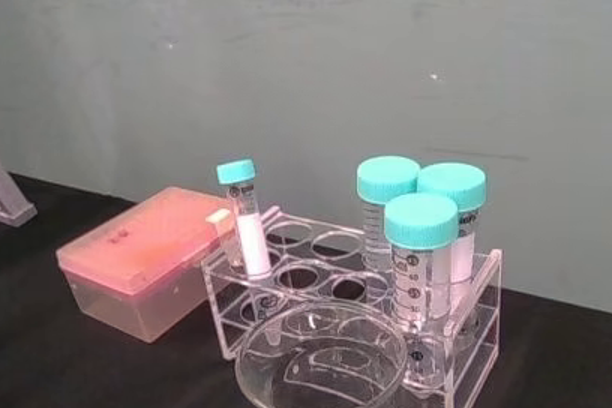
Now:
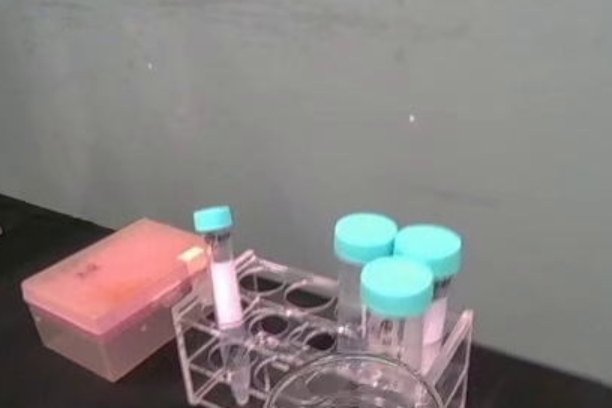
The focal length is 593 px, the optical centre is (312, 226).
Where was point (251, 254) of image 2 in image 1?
[277, 210]
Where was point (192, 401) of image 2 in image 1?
[227, 356]
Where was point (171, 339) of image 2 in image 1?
[204, 300]
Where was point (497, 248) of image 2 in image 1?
[529, 204]
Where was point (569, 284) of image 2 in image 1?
[605, 236]
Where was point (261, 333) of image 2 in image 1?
[291, 284]
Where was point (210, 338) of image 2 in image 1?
[241, 293]
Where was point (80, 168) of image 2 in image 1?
[110, 154]
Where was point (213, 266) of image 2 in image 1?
[239, 219]
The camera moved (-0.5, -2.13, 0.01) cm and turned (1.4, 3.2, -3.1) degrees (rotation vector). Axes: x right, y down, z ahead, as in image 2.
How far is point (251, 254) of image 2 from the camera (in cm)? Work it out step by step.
In image 1: (277, 210)
Lens distortion: small
With the camera's turn undone = (277, 210) rotated by (-1.4, -3.2, 3.1) degrees = (244, 222)
Parallax in y = 222 - 254 = -32 px
Pixels from centre = 222 - 226 = -4 px
Depth = (focal length * move down - pixels from centre * move ahead) / parallax = (593 * (-2.13) - (-4) * 0.01) / (-32) = (-1263.09 - (-0.04)) / (-32) = -1263.05 / (-32) = 39.5 cm
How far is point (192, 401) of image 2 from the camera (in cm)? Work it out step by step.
In image 1: (227, 356)
Lens distortion: small
With the camera's turn undone = (227, 356) rotated by (-1.4, -3.2, 3.1) degrees = (185, 367)
Parallax in y = 367 - 401 = -34 px
Pixels from centre = 367 - 226 = 141 px
Depth = (focal length * move down - pixels from centre * move ahead) / parallax = (593 * (-2.13) - 141 * 0.01) / (-34) = (-1263.09 - 1.41) / (-34) = -1264.5 / (-34) = 37.2 cm
